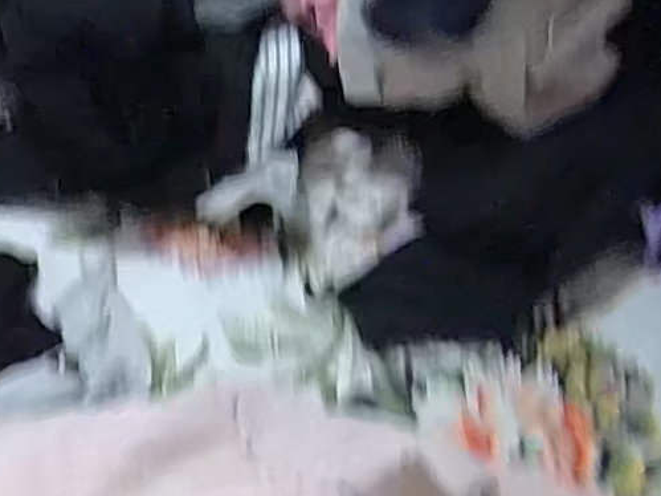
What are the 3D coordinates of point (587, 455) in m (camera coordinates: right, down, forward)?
(0.209, 0.169, 0.619)

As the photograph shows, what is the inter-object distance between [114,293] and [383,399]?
0.259 metres

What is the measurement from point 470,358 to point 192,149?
1.076ft

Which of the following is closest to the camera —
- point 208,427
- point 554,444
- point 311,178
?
point 208,427

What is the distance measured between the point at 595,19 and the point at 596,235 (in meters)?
0.193

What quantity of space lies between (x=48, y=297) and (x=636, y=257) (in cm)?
53.8

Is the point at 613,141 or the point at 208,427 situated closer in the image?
the point at 208,427

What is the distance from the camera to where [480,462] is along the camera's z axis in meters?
0.610

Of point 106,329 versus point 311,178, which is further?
point 311,178

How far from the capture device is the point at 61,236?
71.4cm

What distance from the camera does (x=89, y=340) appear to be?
642 mm

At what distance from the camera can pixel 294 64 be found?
0.745 meters

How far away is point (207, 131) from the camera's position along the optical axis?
738 millimetres

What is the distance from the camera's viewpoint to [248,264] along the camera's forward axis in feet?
2.361

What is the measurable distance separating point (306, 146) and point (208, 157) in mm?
101

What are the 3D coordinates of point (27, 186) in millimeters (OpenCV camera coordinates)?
(-293, -59, 736)

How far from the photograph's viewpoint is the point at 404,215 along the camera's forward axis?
744mm

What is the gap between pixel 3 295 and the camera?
2.192 feet

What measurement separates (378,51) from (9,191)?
37.4cm

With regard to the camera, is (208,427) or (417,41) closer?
(208,427)

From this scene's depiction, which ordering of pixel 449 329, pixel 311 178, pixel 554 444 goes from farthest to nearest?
1. pixel 311 178
2. pixel 449 329
3. pixel 554 444

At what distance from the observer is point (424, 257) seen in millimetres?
726

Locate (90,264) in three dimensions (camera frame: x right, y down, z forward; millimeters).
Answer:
(-222, 16, 704)
